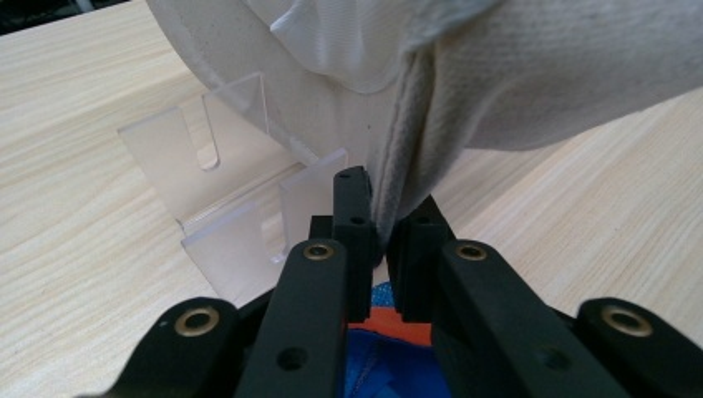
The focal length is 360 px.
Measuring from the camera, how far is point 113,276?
6.83 inches

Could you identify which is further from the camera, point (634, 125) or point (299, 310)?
point (634, 125)

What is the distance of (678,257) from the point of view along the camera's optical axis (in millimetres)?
182

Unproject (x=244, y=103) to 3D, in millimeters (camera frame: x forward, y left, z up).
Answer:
(169, 50, 45)

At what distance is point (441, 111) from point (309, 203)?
7.2cm

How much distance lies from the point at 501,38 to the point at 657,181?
0.229m

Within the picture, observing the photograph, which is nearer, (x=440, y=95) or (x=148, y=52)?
(x=440, y=95)

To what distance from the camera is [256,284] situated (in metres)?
0.146

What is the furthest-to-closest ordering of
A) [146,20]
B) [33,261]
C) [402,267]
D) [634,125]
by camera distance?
[146,20]
[634,125]
[33,261]
[402,267]

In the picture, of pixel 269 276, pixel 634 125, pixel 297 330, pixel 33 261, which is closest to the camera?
pixel 297 330

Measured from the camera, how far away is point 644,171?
0.219 m

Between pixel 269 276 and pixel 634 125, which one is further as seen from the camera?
pixel 634 125

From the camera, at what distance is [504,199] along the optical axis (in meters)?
0.204

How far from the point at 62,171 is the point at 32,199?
22mm

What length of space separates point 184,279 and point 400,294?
4.96 inches

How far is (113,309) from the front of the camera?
163 millimetres

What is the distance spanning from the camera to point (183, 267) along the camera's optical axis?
0.176 metres

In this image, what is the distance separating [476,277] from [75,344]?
0.568ft

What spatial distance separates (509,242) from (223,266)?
14.2 centimetres

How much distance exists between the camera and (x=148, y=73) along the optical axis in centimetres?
27.7

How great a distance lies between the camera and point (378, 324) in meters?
0.095

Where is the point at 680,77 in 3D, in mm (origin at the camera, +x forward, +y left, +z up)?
(60, -56, 20)

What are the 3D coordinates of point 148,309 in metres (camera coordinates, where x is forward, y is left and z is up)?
(0.164, 0.092, -0.051)
